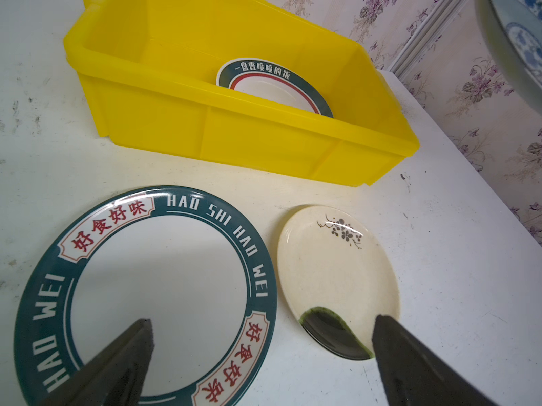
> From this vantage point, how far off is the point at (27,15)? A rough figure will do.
287 mm.
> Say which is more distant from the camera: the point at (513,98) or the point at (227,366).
The point at (513,98).
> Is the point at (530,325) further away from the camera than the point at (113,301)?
Yep.
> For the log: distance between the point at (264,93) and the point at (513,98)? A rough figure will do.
639 mm.
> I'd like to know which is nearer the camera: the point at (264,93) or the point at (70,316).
The point at (70,316).
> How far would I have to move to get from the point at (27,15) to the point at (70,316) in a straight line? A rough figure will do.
376 mm.
